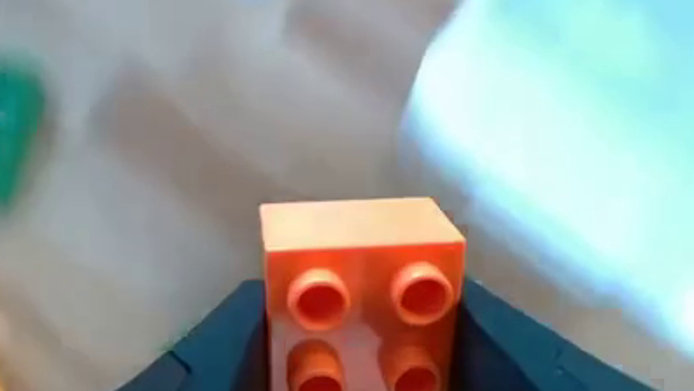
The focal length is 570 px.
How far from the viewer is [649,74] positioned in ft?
0.91

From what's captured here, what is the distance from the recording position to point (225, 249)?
0.25 meters

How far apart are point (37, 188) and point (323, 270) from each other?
206 mm

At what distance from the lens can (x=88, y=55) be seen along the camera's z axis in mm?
251

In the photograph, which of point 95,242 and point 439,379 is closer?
point 439,379

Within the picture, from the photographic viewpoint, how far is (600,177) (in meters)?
0.28

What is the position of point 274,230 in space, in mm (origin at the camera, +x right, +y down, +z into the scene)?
(-12, 6, 94)

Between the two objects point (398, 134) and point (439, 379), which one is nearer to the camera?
point (439, 379)

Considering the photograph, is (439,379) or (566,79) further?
(566,79)

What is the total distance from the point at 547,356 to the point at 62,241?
0.740 feet

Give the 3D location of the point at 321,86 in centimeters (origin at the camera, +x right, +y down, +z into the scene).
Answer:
(-1.3, -5.0, 26.4)

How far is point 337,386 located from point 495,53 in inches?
8.49

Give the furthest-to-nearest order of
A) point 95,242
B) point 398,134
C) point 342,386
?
point 398,134 > point 95,242 > point 342,386

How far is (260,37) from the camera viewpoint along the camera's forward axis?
0.863ft

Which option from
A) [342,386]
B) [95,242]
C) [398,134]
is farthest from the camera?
[398,134]

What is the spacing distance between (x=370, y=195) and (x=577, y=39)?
4.80 inches

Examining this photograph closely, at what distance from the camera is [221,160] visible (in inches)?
10.00

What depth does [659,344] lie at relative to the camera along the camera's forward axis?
27.1cm

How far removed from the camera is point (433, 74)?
7.46 inches

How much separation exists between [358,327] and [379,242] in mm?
14

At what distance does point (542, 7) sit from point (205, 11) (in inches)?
6.20

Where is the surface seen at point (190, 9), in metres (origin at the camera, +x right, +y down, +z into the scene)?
(-0.074, -0.087, 0.260)

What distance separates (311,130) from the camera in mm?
261
